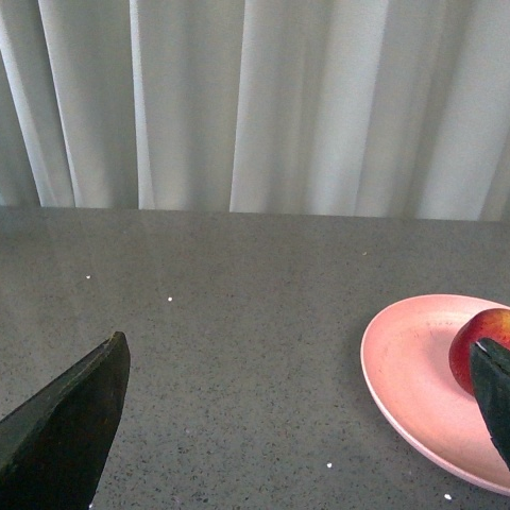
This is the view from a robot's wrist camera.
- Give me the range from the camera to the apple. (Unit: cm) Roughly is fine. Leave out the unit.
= 36
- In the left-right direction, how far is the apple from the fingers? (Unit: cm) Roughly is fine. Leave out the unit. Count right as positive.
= 20
